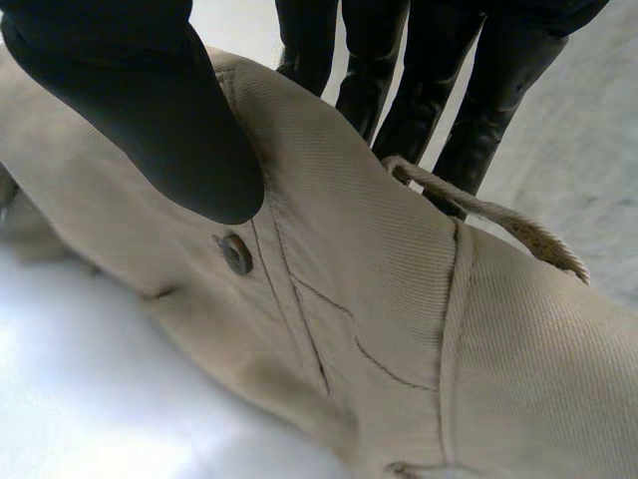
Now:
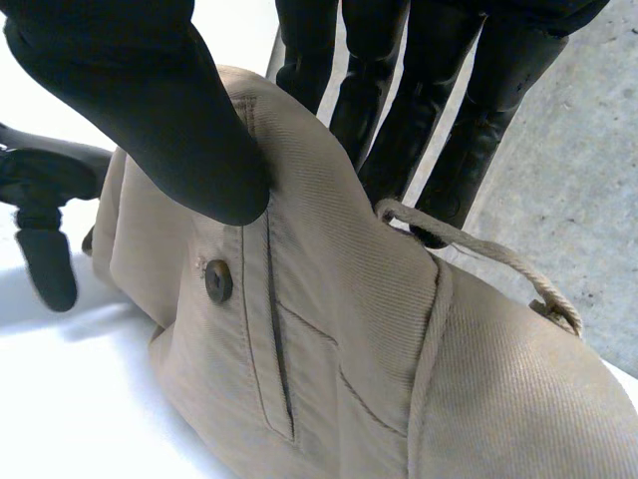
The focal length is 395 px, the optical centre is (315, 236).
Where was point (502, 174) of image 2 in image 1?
[544, 148]
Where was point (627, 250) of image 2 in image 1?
out of view
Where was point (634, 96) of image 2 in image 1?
out of view
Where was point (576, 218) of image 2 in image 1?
[634, 199]
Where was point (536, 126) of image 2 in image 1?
[588, 91]
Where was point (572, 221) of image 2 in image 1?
[628, 202]
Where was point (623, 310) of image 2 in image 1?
out of view
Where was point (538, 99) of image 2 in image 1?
[592, 59]
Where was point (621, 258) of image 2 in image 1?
out of view
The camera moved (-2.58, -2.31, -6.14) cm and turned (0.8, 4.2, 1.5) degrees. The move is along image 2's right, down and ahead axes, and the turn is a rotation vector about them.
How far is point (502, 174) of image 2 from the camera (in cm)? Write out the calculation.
Same point in image 1: (544, 148)
Lens distortion: small
Without the rotation = (544, 148) rotated by (-0.8, -4.2, -1.5) degrees = (504, 152)
Parallax in y = 152 - 174 = -22 px
Pixels from centre = 152 - 236 = -84 px
Depth = (focal length * move down - pixels from centre * move ahead) / parallax = (395 * (-2.31) - (-84) * (-6.14)) / (-22) = (-912.45 - 515.76) / (-22) = -1428.21 / (-22) = 64.9 cm
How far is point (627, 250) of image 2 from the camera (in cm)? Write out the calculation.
Same point in image 1: out of view, so can't triangulate
Depth ~ 55.7 cm
